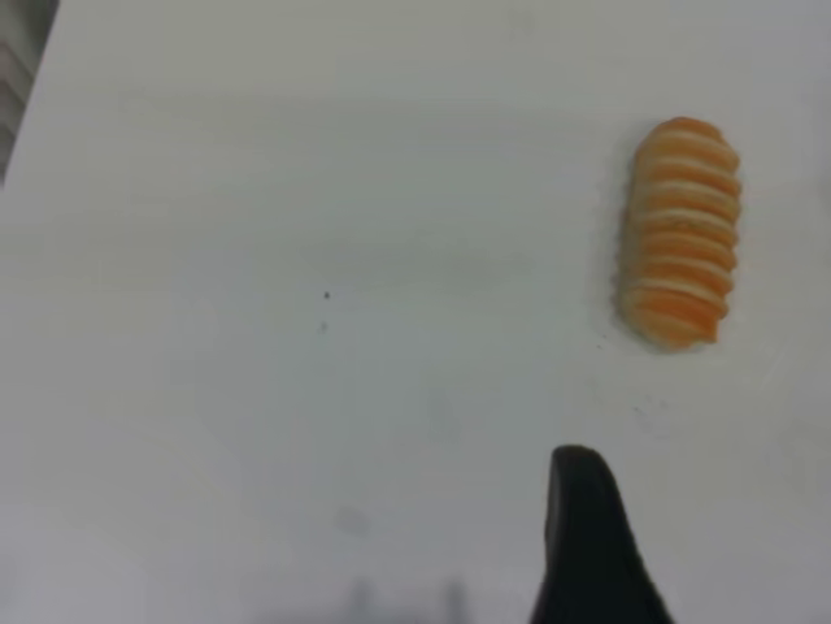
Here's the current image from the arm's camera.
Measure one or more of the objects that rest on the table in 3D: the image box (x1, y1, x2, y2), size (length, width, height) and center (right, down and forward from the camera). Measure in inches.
- orange bread roll: [619, 117, 741, 350]; [5.7, 2.4, 1.5]; [6.2, -1.8, 18.8] in

